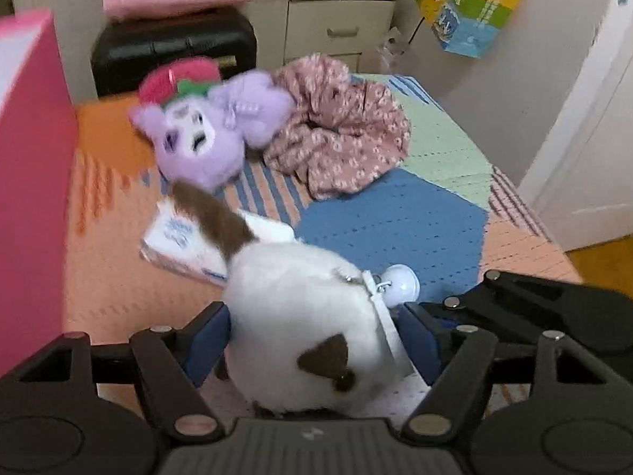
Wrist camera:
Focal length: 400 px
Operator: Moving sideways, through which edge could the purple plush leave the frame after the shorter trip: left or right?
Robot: Left
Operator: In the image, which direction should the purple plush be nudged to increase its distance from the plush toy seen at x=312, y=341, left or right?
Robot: Left
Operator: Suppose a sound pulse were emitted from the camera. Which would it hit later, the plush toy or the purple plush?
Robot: The purple plush
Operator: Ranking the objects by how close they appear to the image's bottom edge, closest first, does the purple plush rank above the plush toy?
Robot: No
